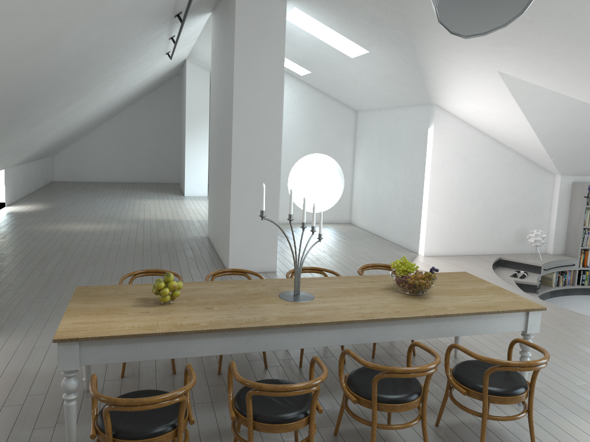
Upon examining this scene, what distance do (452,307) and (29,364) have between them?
344 cm

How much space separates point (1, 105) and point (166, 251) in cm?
355

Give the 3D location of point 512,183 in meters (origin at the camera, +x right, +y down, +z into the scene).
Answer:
(3.92, -0.40, 9.20)

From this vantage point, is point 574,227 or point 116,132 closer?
point 574,227

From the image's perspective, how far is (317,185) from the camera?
19.0 m

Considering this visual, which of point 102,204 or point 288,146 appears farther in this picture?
point 102,204

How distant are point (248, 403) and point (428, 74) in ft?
19.4

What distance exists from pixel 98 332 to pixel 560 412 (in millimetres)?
3351

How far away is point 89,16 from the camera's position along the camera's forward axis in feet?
14.9

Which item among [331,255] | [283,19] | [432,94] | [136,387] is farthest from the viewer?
[331,255]

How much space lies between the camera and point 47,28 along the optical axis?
4097mm

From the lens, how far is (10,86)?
16.6 ft

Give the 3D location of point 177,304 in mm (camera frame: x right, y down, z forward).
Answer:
(-806, 678, 3495)

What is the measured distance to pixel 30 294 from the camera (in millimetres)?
5993

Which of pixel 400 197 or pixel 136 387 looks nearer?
pixel 136 387

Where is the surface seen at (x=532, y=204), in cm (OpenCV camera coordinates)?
(436, -2, 938)

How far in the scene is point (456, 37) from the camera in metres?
5.79

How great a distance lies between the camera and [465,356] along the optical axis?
4781mm

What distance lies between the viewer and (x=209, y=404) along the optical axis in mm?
3747

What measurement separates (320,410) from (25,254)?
655 cm

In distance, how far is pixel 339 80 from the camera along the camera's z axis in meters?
9.87

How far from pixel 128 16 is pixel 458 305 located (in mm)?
4432

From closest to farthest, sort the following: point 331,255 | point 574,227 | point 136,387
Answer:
1. point 136,387
2. point 331,255
3. point 574,227
